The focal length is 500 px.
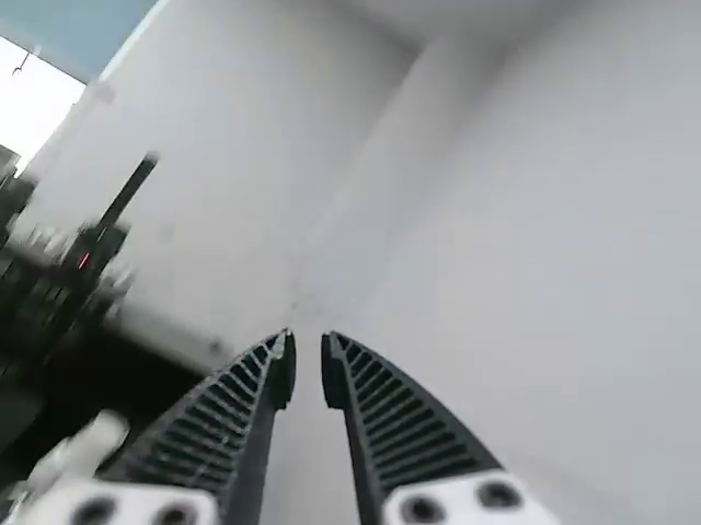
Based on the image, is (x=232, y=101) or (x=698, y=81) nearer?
(x=698, y=81)

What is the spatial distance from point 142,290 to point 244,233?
1.543ft

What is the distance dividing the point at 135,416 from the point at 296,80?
1.617 metres

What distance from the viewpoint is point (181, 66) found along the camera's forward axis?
2320 millimetres

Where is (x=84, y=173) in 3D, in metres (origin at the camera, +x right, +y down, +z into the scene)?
(-1.094, -0.356, 2.112)

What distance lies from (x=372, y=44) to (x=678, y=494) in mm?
2362

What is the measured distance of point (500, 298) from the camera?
102.2cm

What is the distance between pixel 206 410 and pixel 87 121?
243.1cm

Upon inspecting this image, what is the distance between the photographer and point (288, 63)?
2.394 meters

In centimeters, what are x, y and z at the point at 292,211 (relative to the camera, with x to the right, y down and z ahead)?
(-22.6, -20.3, 220.0)

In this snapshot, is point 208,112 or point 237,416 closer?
point 237,416

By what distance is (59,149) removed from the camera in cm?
212.8

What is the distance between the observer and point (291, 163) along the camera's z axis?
2.262 m

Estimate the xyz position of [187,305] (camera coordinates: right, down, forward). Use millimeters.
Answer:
(-639, 198, 2039)

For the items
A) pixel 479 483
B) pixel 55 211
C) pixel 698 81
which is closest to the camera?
pixel 479 483

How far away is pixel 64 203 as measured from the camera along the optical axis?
6.757 feet

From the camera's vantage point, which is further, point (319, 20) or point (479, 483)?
point (319, 20)

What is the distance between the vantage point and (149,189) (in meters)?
2.139

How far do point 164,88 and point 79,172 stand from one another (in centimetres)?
53.8

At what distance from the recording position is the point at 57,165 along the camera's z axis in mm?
2104

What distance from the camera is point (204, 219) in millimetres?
2143

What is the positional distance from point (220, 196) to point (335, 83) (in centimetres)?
78.8

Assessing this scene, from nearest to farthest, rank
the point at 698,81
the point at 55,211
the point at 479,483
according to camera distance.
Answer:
the point at 479,483 < the point at 698,81 < the point at 55,211
